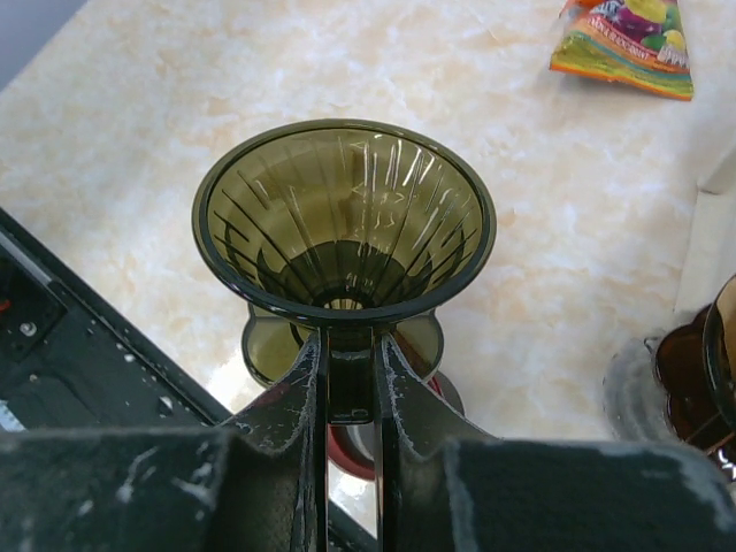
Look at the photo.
Query: From the camera, how far is the spot at [35, 131]?
Result: 0.568 m.
Query: Quick one: how much further out is the spot at [339, 38] than the olive-brown translucent dripper at [343, 219]?
Result: 0.311 m.
Query: How far does the camera sit from the spot at [603, 315]?
Result: 0.353 m.
Query: What depth would a depth sensor at the camera report for the spot at [193, 334]?
Result: 0.425 m.
Query: I wonder if the spot at [473, 267] is further away from the camera than the spot at [177, 78]. (yes/no)
Result: No.
